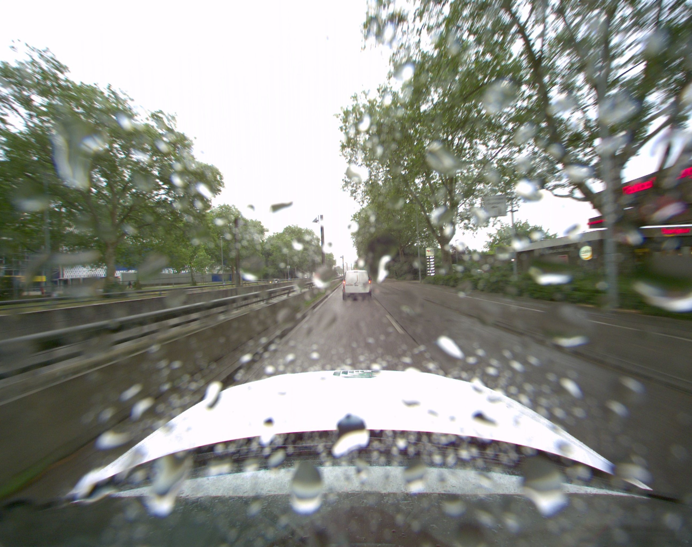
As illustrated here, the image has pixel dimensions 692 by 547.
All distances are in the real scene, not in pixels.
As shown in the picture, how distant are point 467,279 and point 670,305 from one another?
1282cm

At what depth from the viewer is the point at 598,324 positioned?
252 inches

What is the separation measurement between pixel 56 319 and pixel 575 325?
51.7 feet

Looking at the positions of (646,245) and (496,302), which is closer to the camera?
(496,302)

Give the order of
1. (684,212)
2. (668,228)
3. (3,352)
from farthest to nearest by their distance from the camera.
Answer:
1. (668,228)
2. (684,212)
3. (3,352)

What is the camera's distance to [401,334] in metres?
6.47

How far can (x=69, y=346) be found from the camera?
9.16 metres

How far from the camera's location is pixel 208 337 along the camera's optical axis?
4.17 meters

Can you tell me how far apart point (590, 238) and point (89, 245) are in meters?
55.9

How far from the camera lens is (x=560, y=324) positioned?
6.62 metres

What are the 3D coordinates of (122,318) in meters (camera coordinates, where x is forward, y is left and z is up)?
(11.23, 9.92, -1.99)

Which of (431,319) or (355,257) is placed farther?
(355,257)

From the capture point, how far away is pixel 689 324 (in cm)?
581

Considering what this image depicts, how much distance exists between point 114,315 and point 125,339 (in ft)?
3.94

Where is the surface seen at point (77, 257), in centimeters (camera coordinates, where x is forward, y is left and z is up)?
(3561, 3759, 202)

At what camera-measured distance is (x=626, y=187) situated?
44.8 feet

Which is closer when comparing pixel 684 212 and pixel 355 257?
pixel 355 257

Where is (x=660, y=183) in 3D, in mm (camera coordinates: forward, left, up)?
(10829, -12931, 3653)

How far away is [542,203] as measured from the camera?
43.8 ft

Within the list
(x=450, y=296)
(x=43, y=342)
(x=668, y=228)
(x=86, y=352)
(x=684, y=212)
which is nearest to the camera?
(x=43, y=342)

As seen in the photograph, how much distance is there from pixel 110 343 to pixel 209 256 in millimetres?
55852

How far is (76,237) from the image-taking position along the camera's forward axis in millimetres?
32965

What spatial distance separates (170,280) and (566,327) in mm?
83750
